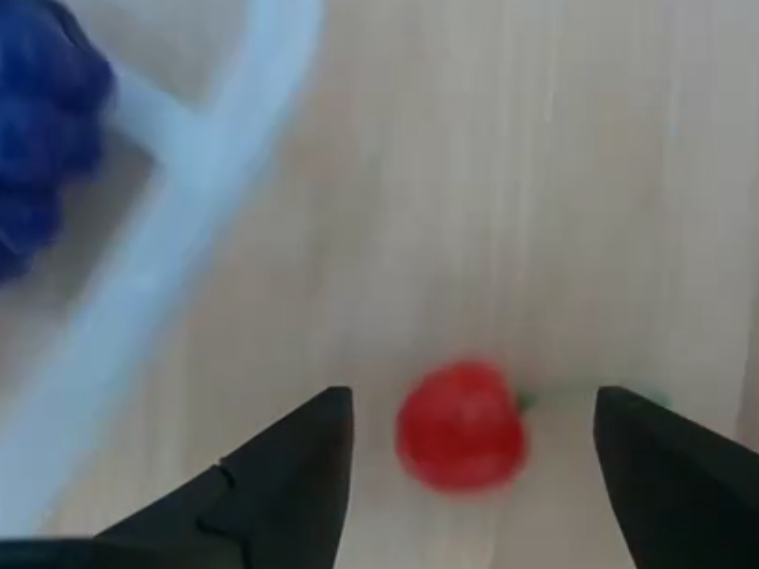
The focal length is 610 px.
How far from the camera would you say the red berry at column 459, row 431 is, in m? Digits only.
0.109
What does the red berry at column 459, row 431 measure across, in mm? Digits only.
24
